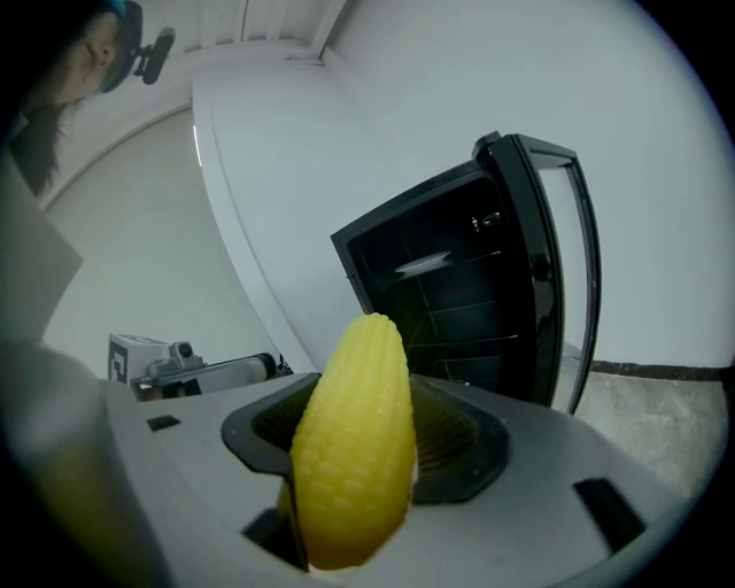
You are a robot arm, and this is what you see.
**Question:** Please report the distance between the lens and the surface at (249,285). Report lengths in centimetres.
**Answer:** 64.3

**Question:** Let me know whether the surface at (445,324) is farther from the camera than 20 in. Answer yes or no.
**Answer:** Yes.

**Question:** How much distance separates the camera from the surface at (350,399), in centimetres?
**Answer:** 7.3

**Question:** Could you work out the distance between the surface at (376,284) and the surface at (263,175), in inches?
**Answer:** 29.7

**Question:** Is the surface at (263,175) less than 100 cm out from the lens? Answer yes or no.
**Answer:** Yes.

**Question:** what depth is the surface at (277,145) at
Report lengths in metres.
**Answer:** 0.662

